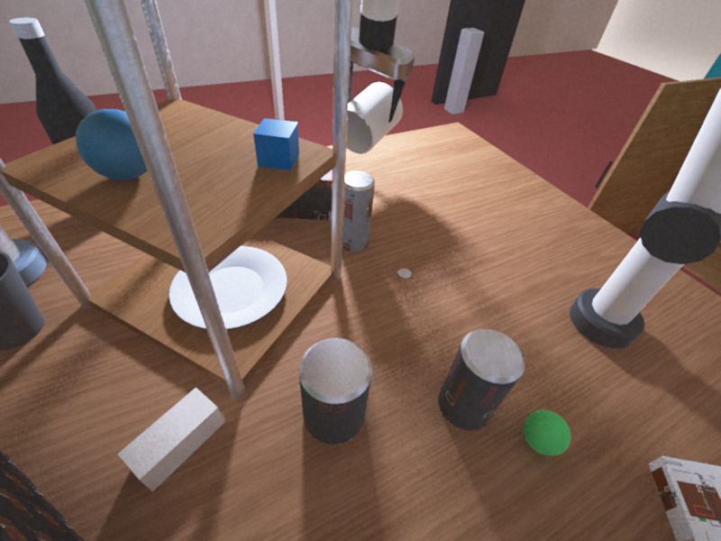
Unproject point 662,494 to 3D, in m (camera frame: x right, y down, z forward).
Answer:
(0.331, 0.245, 0.414)

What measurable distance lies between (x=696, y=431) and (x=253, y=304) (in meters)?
0.597

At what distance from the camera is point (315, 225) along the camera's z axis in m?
0.711

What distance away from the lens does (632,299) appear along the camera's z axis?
1.669ft

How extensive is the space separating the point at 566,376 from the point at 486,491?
0.204 metres

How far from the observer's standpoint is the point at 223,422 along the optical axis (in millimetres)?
440

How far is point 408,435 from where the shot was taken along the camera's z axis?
0.446 m

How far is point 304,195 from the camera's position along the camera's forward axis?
68.4 cm

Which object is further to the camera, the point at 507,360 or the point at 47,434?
the point at 47,434

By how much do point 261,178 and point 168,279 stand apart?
0.267 m

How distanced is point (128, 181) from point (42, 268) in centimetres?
32.6

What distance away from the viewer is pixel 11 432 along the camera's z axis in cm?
42.0

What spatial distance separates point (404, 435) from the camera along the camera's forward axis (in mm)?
446

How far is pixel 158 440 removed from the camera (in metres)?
0.387

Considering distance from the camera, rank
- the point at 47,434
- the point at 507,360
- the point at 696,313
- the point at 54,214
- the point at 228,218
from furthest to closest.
the point at 54,214 > the point at 696,313 > the point at 47,434 > the point at 507,360 > the point at 228,218

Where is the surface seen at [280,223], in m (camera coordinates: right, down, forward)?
(-0.150, -0.089, 0.710)

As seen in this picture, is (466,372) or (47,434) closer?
(466,372)
